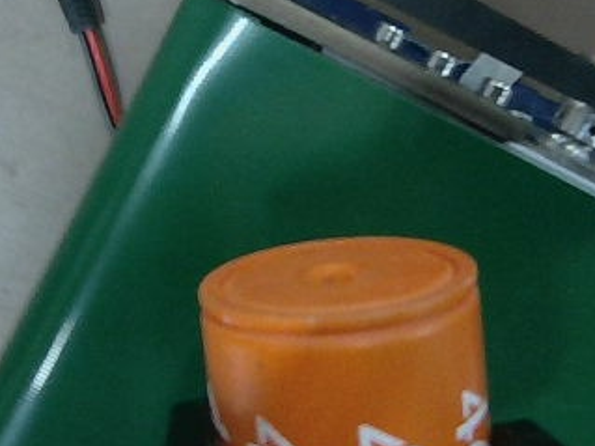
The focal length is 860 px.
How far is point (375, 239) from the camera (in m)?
0.158
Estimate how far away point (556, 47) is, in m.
0.214
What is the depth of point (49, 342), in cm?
20.0
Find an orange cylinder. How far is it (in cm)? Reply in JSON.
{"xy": [344, 342], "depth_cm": 12.0}
